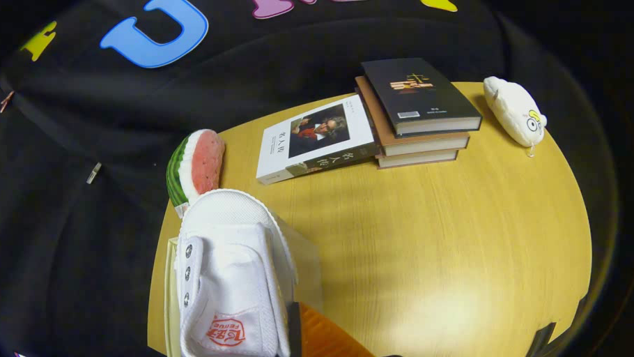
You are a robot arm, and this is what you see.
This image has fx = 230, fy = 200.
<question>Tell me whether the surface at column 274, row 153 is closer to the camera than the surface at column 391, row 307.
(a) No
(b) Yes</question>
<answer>(a) No</answer>
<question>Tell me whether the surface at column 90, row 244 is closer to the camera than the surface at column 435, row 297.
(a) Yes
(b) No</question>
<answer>(b) No</answer>
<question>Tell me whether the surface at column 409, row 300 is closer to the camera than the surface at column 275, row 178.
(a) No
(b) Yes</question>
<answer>(b) Yes</answer>
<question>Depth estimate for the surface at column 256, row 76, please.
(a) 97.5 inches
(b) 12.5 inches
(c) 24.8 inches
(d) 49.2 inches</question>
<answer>(c) 24.8 inches</answer>
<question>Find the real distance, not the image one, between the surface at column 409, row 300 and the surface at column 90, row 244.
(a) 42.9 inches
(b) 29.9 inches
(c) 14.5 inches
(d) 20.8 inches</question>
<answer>(a) 42.9 inches</answer>
